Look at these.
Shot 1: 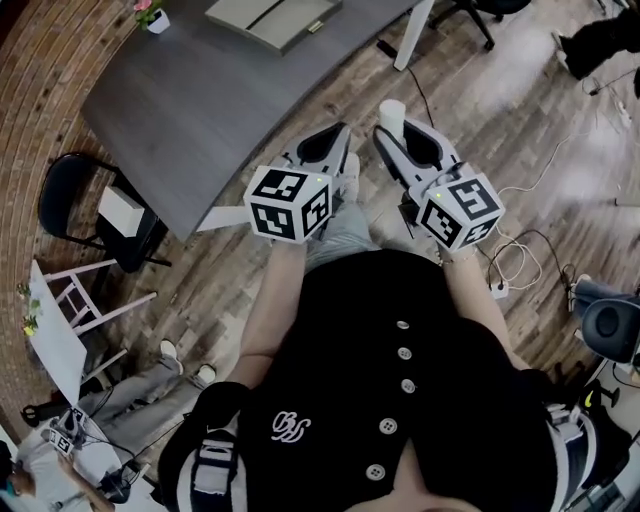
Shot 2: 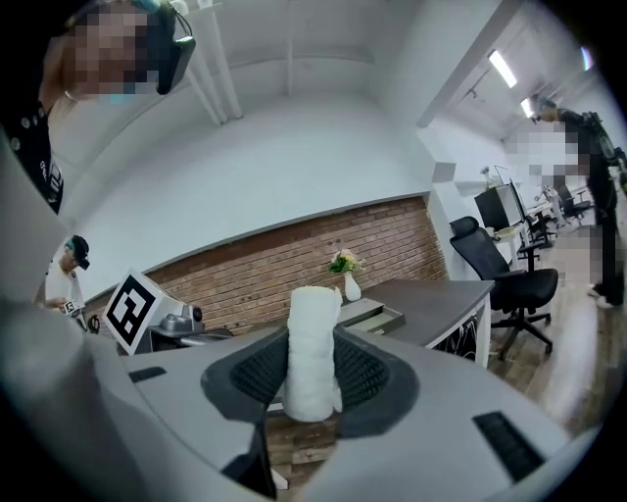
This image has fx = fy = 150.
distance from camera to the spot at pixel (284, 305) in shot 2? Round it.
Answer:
1.00 m
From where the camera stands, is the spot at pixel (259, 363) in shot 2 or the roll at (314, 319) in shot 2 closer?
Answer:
the spot at pixel (259, 363) in shot 2
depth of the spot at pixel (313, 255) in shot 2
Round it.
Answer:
1.05 m
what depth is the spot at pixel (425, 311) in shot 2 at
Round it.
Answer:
0.42 m
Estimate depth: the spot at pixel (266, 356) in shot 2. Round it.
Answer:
0.08 m
